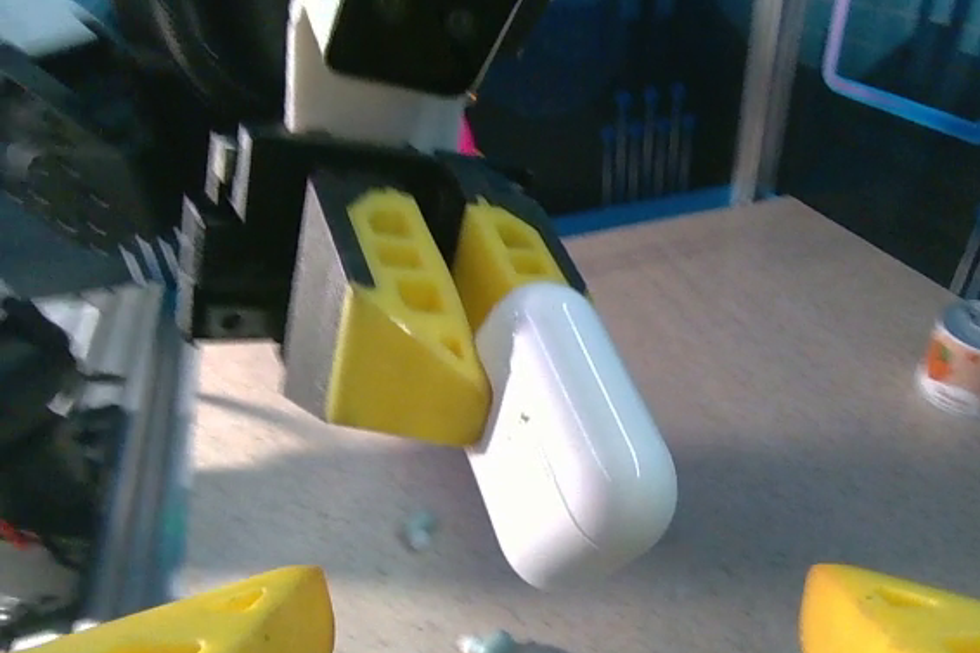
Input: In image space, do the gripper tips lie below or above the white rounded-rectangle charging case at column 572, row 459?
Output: below
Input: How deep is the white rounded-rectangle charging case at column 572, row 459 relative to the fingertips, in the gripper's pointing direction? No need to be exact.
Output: 3 cm
